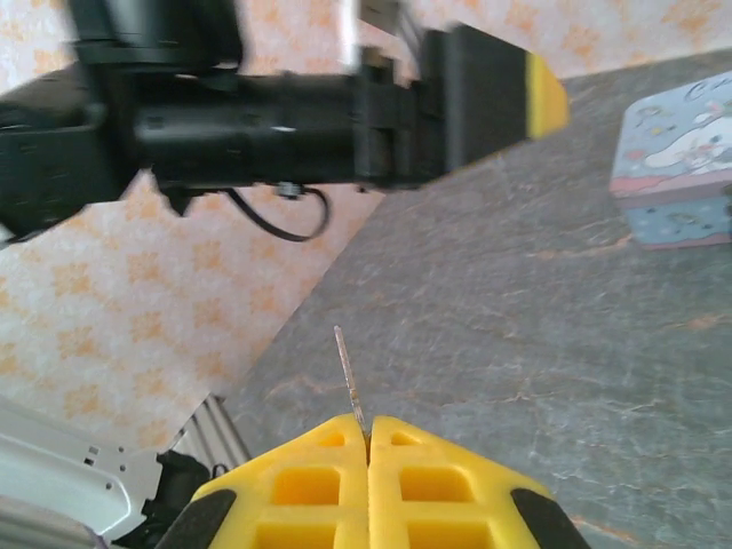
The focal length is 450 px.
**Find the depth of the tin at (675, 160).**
approx. 35.4 centimeters

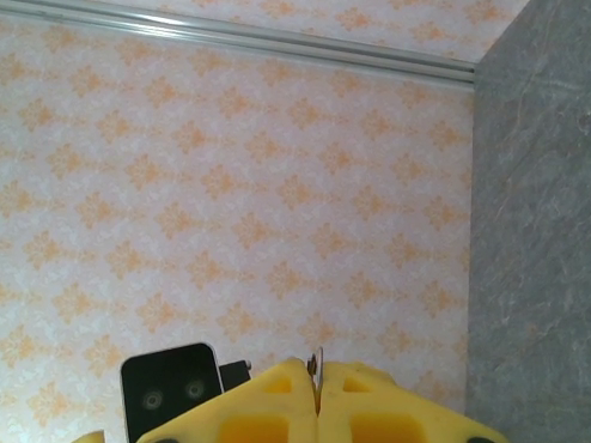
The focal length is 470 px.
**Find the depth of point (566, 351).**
approx. 44.6 centimeters

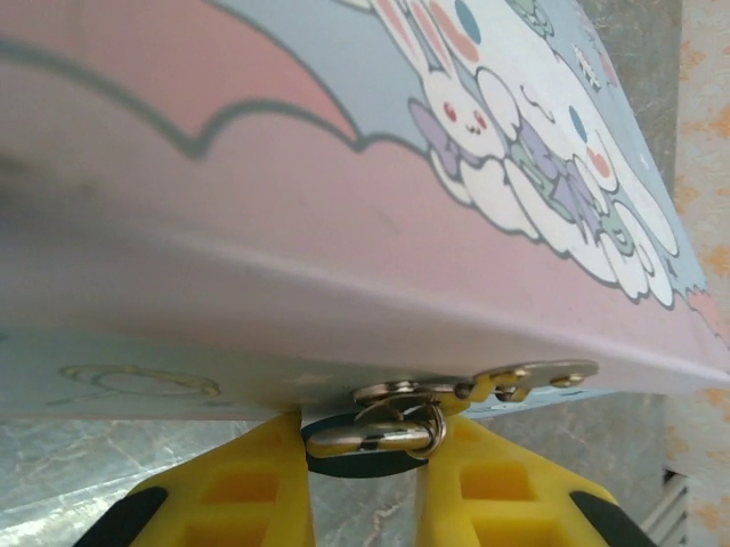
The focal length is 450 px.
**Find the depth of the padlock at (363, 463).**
approx. 8.3 centimeters

